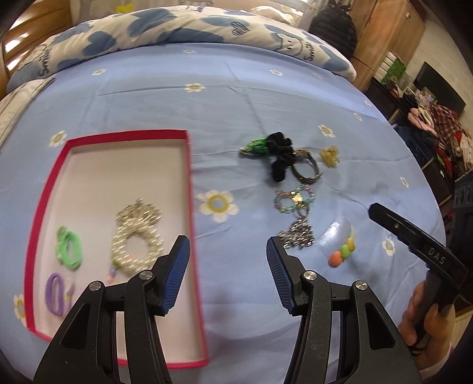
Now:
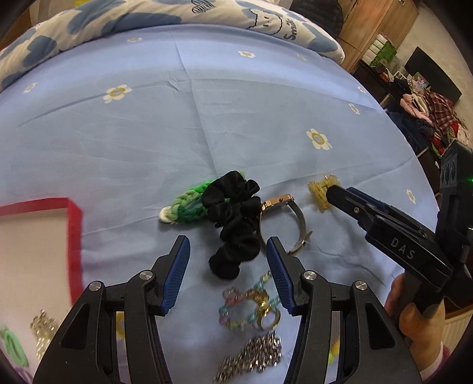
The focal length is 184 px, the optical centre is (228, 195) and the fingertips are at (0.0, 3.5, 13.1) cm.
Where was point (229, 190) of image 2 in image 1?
[278, 140]
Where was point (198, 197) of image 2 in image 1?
[261, 143]
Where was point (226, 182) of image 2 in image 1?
[276, 136]
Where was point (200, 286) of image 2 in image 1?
[263, 185]
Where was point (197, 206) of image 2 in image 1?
[261, 146]
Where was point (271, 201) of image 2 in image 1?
[298, 151]
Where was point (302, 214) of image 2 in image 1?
[316, 163]
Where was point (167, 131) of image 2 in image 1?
[236, 113]
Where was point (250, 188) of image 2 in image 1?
[288, 141]
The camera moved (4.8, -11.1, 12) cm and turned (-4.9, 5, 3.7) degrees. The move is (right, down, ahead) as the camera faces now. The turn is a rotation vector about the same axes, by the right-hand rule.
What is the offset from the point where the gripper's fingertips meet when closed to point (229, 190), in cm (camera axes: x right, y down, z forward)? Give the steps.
In image 1: (278, 140)
Lens distortion: too large to triangulate
Estimated depth ~ 14.7 cm
Right of the camera = (x - centre x) * depth / focal length = (229 - 228) * 14.7 / 184 = 0.1 cm
Down from the camera = (y - centre y) * depth / focal length = (190 - 195) * 14.7 / 184 = -0.4 cm
Offset = (right, down, depth) - fingertips = (0.1, -0.4, 14.7) - (0.0, 3.5, 13.1) = (0.1, -3.9, 1.6) cm
If I closed now, would that point be between the fingertips? no
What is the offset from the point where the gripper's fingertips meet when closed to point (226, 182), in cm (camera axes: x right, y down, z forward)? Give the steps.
In image 1: (276, 136)
Lens distortion: too large to triangulate
Estimated depth ~ 15.0 cm
Right of the camera = (x - centre x) * depth / focal length = (226 - 228) * 15.0 / 184 = -0.2 cm
Down from the camera = (y - centre y) * depth / focal length = (182 - 195) * 15.0 / 184 = -1.1 cm
Offset = (right, down, depth) - fingertips = (-0.2, -1.1, 15.0) - (0.0, 3.5, 13.1) = (-0.2, -4.6, 1.9) cm
If I closed now, would that point be between the fingertips? no
